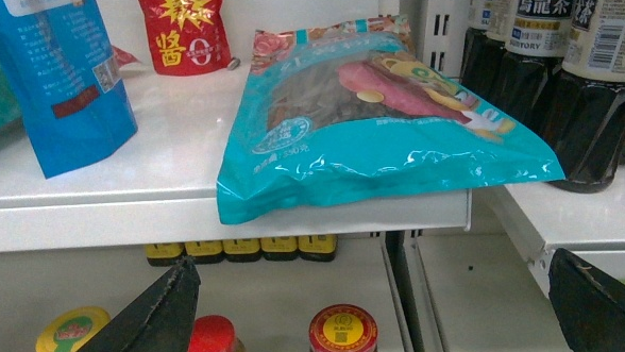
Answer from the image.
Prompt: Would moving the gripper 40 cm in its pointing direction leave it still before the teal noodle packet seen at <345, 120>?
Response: No.

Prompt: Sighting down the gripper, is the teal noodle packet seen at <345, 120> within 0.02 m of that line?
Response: No.

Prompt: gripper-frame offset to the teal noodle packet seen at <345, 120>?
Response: Right 0.1 cm, down 3.8 cm and forward 18.6 cm.

